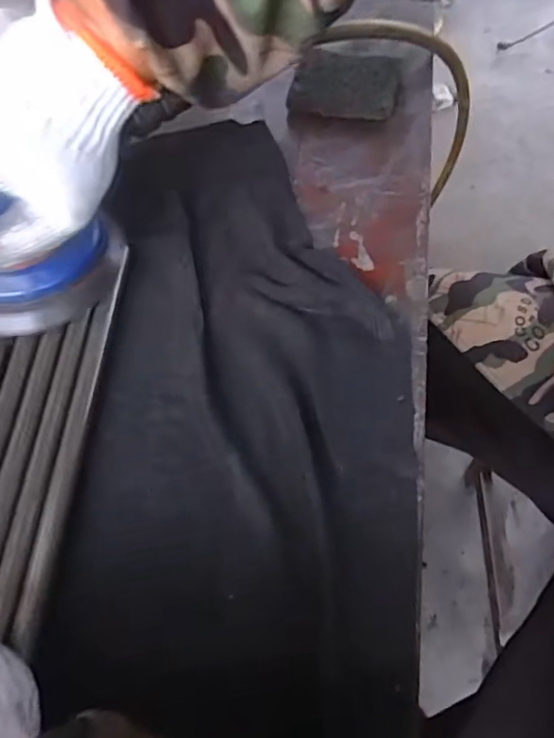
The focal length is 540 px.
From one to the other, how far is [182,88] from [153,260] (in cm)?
12.4

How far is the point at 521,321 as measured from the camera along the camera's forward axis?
1.427 feet

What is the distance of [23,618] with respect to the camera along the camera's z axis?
260mm

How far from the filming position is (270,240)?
1.225ft

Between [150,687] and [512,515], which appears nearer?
[150,687]

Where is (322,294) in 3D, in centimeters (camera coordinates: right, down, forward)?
(3.1, -4.8, 35.3)

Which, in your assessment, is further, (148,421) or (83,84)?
(148,421)

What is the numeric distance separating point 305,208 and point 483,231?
1020mm

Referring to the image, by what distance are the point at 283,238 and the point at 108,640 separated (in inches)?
10.43

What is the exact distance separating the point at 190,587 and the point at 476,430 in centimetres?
29.0

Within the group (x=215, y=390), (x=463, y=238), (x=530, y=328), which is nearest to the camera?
(x=215, y=390)

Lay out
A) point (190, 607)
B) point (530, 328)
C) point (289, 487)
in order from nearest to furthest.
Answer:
point (190, 607), point (289, 487), point (530, 328)

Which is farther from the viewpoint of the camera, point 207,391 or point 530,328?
point 530,328

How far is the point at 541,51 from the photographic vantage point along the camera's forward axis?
1592 mm

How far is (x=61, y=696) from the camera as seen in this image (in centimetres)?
23.7

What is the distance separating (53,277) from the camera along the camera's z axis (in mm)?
335

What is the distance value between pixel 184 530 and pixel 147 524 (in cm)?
2.1

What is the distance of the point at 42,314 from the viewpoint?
0.339 metres

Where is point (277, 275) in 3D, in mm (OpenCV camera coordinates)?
(2, -61, 364)

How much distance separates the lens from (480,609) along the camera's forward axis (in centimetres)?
84.2

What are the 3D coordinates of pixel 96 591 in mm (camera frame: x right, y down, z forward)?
(-91, 113, 270)

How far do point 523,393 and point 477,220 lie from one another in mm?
995

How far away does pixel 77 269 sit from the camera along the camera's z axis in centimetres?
34.1
